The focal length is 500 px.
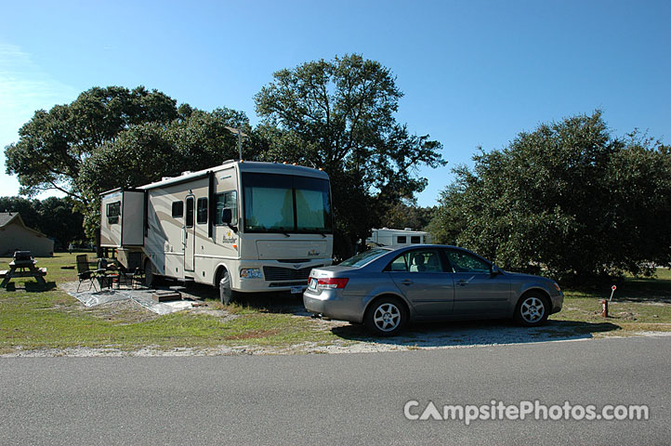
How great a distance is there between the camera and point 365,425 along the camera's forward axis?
4395 mm

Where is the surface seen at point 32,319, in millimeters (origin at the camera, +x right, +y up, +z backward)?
(-6591, -2089, -10836)

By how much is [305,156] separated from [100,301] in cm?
1616

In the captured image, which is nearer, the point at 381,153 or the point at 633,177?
the point at 633,177

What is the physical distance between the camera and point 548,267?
1700 cm

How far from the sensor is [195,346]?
8008mm

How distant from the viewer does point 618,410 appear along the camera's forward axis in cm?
477

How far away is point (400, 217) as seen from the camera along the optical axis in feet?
217

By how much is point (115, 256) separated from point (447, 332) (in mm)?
15019

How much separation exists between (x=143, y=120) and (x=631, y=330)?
36.2 meters

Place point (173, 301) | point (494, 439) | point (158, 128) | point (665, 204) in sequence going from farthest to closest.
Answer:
1. point (158, 128)
2. point (665, 204)
3. point (173, 301)
4. point (494, 439)

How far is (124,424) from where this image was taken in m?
4.40

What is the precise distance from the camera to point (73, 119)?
35000mm

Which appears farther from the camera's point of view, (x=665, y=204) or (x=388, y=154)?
(x=388, y=154)

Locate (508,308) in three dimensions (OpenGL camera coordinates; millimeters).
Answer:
(3162, -1551, -9102)

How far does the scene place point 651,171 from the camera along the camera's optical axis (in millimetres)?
15852

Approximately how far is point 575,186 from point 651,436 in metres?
13.6

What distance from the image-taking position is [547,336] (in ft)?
27.9

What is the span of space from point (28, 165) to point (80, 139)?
500cm

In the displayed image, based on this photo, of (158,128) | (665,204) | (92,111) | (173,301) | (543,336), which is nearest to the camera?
(543,336)

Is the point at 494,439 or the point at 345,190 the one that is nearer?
the point at 494,439

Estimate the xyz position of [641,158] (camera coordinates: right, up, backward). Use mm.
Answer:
(9697, 2045, -15797)

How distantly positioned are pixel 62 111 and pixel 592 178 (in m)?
35.2
